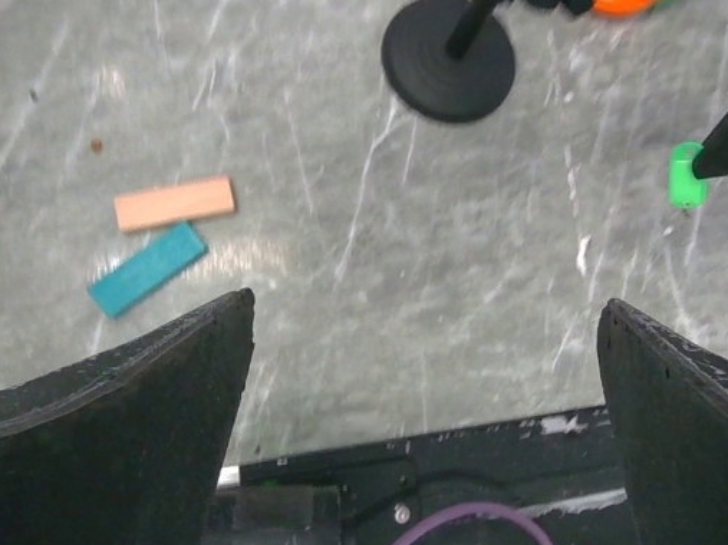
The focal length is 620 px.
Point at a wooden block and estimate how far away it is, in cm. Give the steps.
Pixel: (161, 207)
Endpoints: (117, 214), (231, 194)
Size in the image = √((231 − 117)² + (214 − 194)²) = 116 px
Actual size ≈ 7.5 cm
Distance = focal length × actual size ÷ size in the image = 620 × 7.5 ÷ 116 = 40.1 cm
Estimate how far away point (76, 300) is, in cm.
40.9
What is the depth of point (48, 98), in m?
0.425
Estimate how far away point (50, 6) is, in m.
0.436
